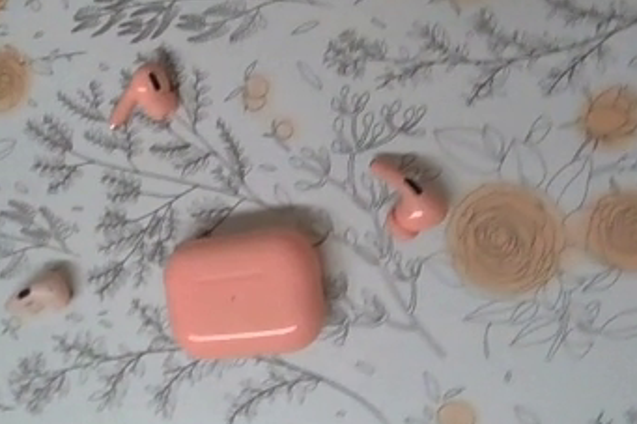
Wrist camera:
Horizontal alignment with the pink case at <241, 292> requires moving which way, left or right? Left.
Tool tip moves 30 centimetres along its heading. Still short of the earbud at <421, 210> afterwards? No.
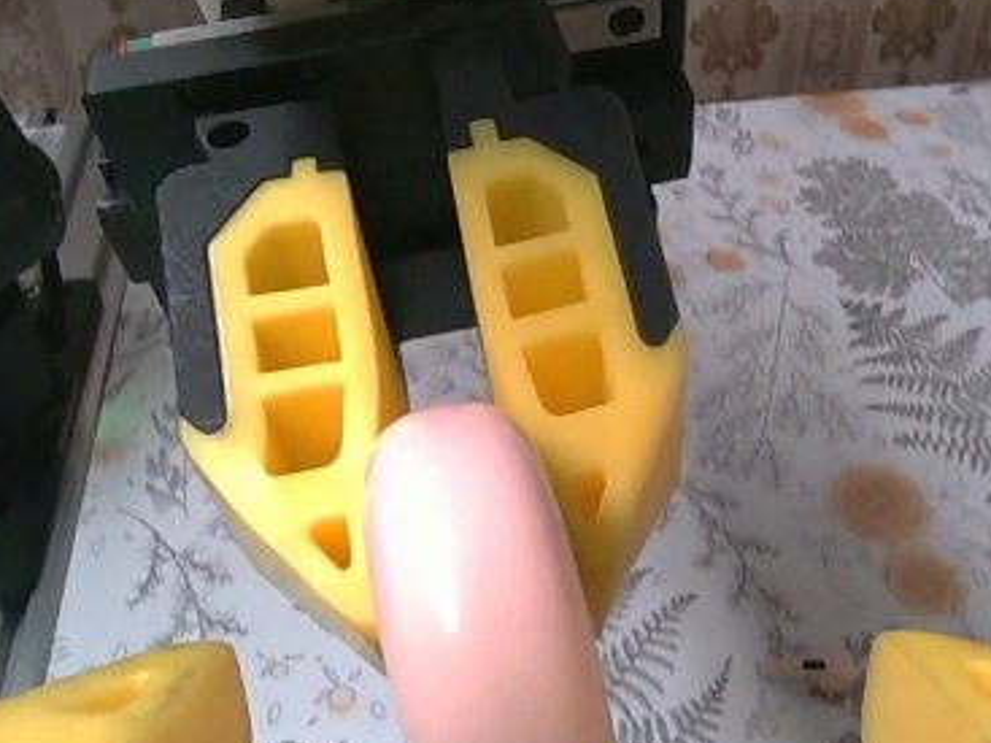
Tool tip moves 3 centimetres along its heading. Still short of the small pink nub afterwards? No.
